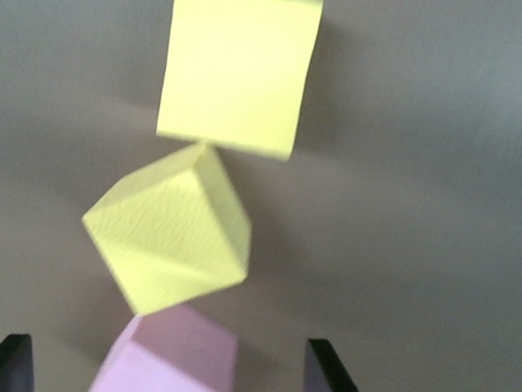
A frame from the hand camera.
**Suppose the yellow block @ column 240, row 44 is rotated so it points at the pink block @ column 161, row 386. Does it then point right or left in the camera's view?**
left

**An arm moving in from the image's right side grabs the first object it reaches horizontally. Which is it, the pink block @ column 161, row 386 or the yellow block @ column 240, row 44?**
the yellow block

